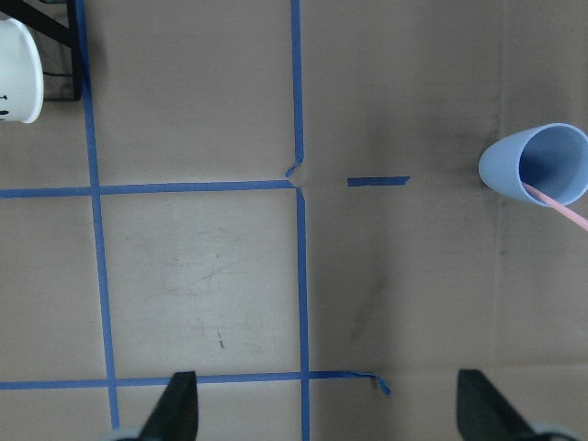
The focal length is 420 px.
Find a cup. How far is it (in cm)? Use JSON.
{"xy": [21, 71], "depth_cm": 36.4}
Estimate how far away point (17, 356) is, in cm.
51.9
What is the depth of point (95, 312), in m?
0.51
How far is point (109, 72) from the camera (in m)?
0.48
